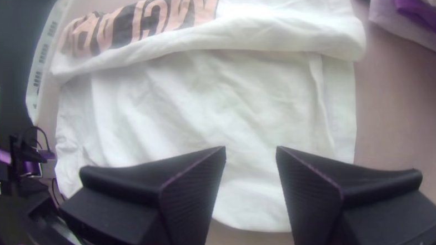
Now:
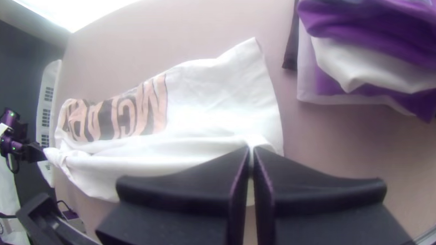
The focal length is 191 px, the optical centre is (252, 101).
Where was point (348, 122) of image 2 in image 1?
[411, 59]
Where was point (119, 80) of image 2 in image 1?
out of view
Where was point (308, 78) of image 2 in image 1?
[384, 1]
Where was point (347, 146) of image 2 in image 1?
[411, 82]
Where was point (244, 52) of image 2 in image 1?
out of view
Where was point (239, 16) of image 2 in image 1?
out of view
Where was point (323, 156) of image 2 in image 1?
[391, 86]
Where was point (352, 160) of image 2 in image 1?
[415, 98]
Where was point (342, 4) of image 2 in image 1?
out of view
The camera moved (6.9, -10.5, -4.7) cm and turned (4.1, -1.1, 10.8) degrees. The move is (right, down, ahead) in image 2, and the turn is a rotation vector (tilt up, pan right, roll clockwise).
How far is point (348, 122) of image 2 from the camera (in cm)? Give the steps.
Match in image 1: (411, 59)
Lens distortion: too large to triangulate
Depth ~ 22.2 cm
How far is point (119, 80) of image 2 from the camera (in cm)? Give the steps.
Match in image 1: out of view, so can't triangulate
Depth ~ 33.0 cm
